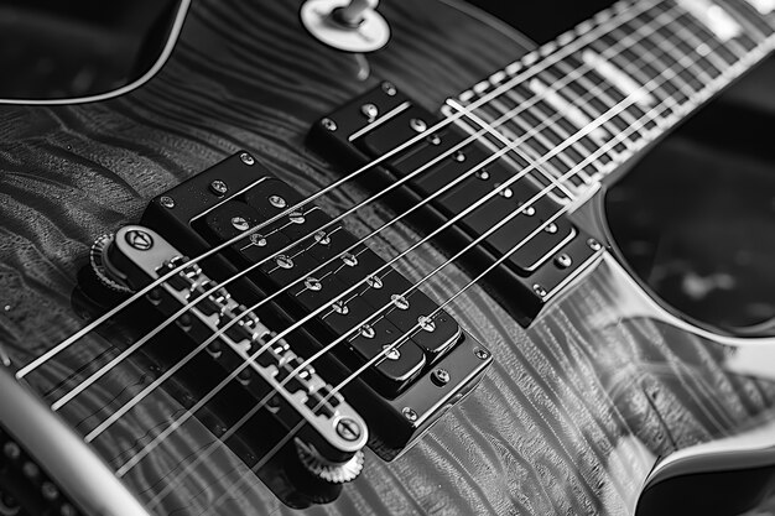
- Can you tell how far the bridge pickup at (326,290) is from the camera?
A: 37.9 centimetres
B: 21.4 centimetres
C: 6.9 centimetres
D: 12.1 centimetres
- A
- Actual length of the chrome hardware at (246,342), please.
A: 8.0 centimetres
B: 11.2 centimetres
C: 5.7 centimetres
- A
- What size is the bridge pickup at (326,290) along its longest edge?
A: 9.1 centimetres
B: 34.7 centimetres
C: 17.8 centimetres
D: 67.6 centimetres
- A
